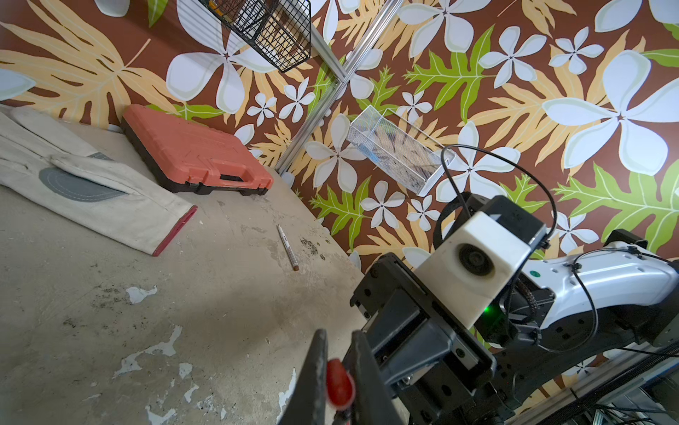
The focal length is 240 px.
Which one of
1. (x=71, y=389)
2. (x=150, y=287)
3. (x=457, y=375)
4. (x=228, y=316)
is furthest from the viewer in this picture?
(x=228, y=316)

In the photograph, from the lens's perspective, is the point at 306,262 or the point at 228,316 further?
the point at 306,262

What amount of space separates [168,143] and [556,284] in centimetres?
60.9

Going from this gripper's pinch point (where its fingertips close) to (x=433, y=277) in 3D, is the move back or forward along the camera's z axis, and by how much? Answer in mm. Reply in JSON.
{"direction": "forward", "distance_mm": 75}

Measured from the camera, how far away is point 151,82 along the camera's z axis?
461mm

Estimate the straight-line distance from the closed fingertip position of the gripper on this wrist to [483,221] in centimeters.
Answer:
9.4

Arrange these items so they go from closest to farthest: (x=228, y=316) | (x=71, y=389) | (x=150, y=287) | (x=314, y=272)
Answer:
(x=71, y=389)
(x=150, y=287)
(x=228, y=316)
(x=314, y=272)

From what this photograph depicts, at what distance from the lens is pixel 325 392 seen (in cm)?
6.8

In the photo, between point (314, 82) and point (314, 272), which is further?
point (314, 82)

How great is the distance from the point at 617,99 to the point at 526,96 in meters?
0.171

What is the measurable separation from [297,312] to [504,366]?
0.343 meters

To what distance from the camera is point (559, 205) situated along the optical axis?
0.585 metres

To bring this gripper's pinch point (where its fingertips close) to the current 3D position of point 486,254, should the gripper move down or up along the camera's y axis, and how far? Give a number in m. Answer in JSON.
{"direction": "up", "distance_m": 0.030}

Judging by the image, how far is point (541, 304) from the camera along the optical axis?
26.2 cm

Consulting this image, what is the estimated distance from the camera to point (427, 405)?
0.165 metres

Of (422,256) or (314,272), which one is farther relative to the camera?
(422,256)

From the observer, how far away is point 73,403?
18.6 cm

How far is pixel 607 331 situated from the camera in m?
0.329

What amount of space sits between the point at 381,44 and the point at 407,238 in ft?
1.957

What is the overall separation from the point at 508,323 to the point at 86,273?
44.4 cm

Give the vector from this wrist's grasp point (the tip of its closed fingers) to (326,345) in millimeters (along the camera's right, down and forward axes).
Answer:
(-4, -5, -10)

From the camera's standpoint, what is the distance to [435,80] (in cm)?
70.6

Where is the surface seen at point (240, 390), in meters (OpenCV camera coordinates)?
(-0.112, 0.194, 0.273)

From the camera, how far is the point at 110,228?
11.51 inches

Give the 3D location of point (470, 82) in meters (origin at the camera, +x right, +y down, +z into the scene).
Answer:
(0.372, -0.335, 0.666)

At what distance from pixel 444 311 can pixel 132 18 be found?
584 mm

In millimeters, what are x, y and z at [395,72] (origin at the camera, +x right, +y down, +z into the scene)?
(184, -412, 759)
